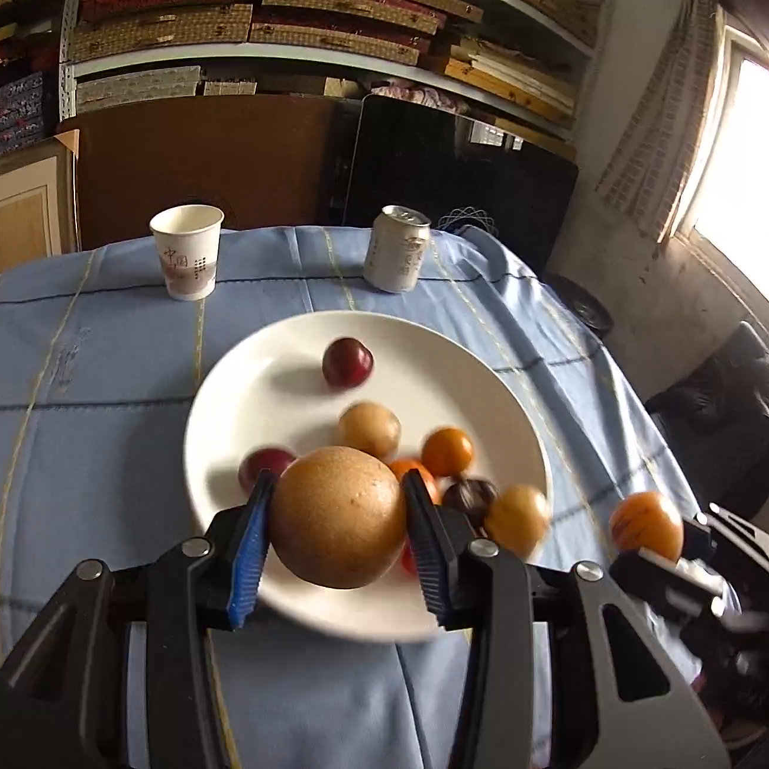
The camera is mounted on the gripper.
### Is the breadth of the can at [401, 230] smaller than 0.033 m?
No.

### Can you see whether the paper cup at [177, 236] or the can at [401, 230] is farther from the camera?
The can.

